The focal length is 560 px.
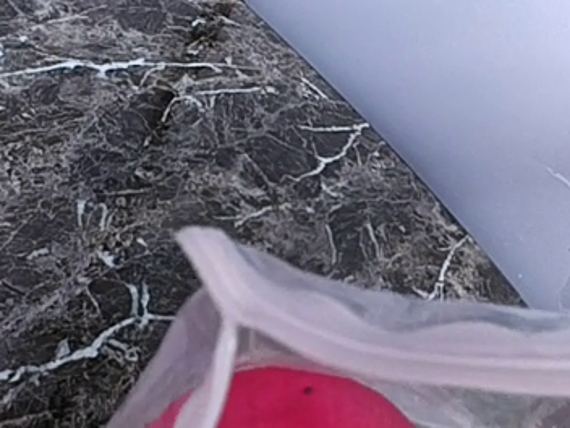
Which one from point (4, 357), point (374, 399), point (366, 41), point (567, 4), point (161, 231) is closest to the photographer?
point (374, 399)

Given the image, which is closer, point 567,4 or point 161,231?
point 161,231

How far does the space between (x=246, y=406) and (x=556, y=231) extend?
0.615m

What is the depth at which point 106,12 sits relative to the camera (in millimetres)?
539

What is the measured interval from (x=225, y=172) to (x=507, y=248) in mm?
387

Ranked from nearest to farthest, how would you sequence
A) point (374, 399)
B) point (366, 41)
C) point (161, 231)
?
point (374, 399) < point (161, 231) < point (366, 41)

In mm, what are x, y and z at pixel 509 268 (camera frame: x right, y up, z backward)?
(284, -64, -662)

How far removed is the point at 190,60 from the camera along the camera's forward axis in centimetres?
55.2

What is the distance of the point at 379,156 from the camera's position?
61.5cm

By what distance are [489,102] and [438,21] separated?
0.381 ft

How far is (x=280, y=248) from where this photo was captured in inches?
17.39

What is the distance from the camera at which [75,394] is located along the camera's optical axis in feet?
0.936

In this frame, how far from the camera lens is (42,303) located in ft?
1.018

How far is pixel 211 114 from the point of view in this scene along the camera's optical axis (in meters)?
0.510

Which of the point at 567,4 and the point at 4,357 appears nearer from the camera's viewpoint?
the point at 4,357

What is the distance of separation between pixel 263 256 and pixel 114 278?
12.3 centimetres

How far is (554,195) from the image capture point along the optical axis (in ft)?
1.978

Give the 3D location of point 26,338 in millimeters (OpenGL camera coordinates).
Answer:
(-149, -69, -292)

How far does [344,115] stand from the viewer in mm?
634

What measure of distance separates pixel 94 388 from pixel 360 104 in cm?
54.5

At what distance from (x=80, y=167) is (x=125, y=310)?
12.1 centimetres

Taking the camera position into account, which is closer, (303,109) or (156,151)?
(156,151)

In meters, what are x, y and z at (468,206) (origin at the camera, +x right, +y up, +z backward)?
(0.232, 0.012, -0.678)
